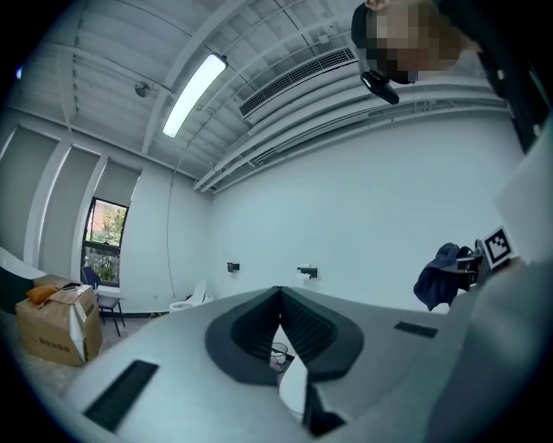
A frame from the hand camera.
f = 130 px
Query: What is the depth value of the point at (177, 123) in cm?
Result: 104 centimetres
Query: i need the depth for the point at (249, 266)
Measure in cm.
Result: 166 centimetres
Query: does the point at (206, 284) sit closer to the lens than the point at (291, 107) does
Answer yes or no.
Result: No
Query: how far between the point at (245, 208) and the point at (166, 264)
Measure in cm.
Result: 173 centimetres
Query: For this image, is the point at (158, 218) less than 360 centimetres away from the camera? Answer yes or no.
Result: Yes
